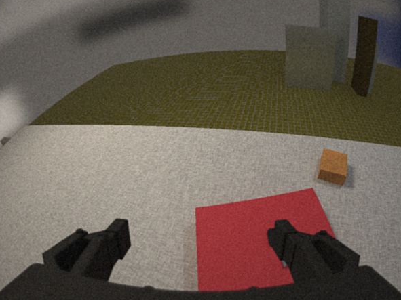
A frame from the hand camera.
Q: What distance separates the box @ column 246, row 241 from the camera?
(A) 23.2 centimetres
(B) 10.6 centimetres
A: A
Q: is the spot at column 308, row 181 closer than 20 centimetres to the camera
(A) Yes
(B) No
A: B
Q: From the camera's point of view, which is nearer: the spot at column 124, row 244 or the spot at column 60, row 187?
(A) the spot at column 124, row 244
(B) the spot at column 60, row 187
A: A
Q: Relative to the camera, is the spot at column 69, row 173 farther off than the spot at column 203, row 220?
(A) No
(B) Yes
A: B
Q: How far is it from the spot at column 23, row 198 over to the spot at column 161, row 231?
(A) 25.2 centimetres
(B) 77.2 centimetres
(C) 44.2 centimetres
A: C
